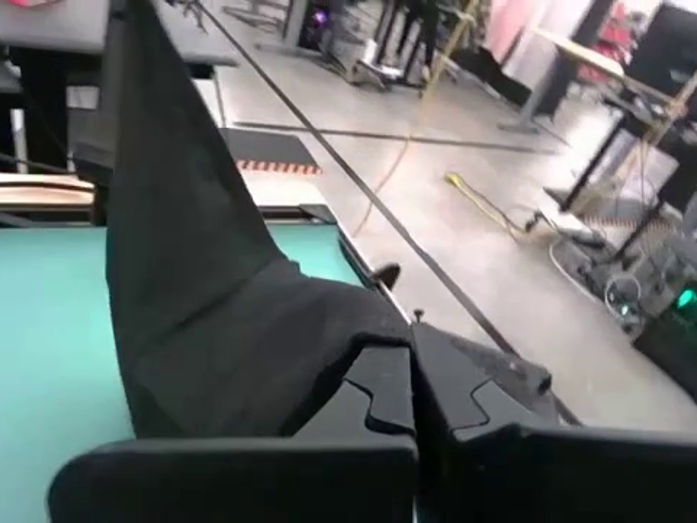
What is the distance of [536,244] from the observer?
3.433m

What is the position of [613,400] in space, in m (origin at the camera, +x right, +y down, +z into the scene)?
(1.293, 0.677, 2.269)

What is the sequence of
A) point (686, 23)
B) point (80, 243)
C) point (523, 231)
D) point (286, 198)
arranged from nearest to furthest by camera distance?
point (80, 243)
point (286, 198)
point (686, 23)
point (523, 231)

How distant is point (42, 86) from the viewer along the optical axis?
97.0 cm

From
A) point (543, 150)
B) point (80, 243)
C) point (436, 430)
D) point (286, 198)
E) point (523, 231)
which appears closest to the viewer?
point (436, 430)

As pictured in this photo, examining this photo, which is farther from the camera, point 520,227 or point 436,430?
point 520,227

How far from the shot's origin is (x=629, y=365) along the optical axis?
255.4 centimetres

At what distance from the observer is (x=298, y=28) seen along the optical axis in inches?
214.70

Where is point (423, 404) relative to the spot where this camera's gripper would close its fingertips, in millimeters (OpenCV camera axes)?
(2, 6, -28)

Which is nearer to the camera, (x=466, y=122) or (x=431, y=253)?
(x=431, y=253)

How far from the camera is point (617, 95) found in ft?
9.988

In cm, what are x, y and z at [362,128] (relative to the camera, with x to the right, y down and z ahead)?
(12.8, -121.9, 433.2)

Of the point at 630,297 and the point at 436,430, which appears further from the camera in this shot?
the point at 630,297

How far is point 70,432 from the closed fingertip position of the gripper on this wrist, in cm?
49.6

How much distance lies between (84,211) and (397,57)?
5.626m

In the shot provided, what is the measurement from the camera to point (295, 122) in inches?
158.45

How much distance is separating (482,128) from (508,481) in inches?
230.22

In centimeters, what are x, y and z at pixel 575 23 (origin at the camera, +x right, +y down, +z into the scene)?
(244.1, -254.9, 501.4)

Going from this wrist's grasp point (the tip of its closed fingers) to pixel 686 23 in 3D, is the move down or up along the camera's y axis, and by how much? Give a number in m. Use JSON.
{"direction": "up", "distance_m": 1.279}

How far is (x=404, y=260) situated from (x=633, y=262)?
1.831 meters

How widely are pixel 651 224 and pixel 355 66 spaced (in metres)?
3.557

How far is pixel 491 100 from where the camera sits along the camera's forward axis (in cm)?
640.8

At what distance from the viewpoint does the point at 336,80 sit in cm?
530.3

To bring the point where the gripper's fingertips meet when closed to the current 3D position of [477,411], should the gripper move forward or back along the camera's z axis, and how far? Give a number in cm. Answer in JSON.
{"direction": "back", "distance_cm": 4.4}

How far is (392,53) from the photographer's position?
18.721 feet

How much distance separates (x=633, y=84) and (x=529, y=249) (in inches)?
47.12

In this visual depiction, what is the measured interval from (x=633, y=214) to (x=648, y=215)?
20.68 inches
